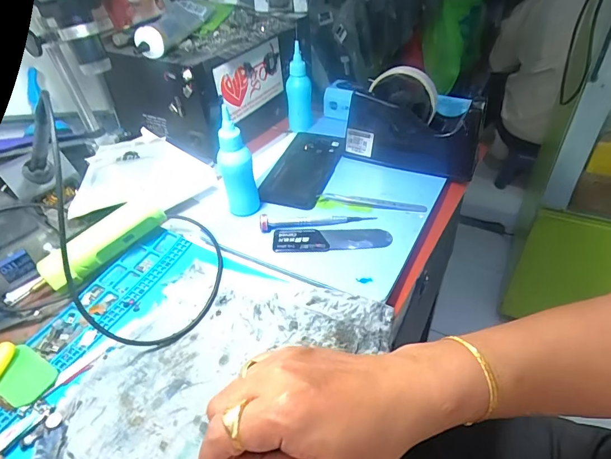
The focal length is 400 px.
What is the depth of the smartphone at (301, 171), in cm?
51.3
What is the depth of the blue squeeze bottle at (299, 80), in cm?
55.8
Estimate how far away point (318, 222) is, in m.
0.42
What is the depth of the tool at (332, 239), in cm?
40.9
